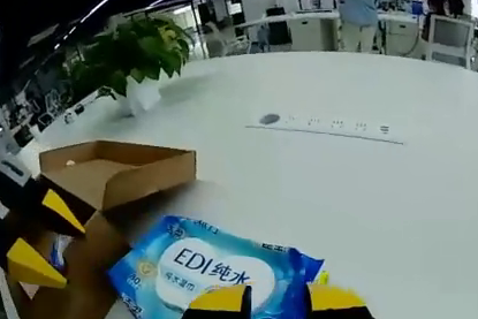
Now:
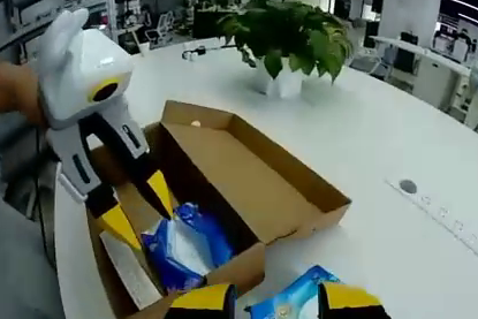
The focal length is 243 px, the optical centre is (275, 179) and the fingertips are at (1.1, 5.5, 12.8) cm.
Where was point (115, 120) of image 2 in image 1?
out of view
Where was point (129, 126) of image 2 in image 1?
[9, 160]
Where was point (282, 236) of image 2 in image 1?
[123, 205]
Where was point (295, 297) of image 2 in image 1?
[151, 251]
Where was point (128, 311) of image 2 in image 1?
out of view
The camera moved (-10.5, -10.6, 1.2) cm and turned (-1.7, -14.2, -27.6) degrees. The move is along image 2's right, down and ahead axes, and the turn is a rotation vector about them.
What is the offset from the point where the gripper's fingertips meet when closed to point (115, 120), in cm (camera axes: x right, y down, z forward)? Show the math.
Match in image 1: out of view, so can't triangulate
Depth by eye ≈ 18.5 cm
Right of the camera ≈ -14.8 cm
Down from the camera ≈ -5.4 cm
Offset = (right, down, depth) - fingertips = (-14.8, -5.4, 18.5) - (1.1, 5.5, 12.8) = (-15.9, -10.9, 5.7) cm
Is that point where the fingertips would close? no
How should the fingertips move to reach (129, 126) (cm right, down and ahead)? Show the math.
Match in image 1: (9, 160)
Lens distortion: too large to triangulate
Depth by eye ≈ 19.7 cm
Right of the camera ≈ -13.8 cm
Down from the camera ≈ -5.0 cm
Offset = (right, down, depth) - fingertips = (-13.8, -5.0, 19.7) - (1.1, 5.5, 12.8) = (-14.9, -10.5, 6.9) cm
Is that point where the fingertips would close? no
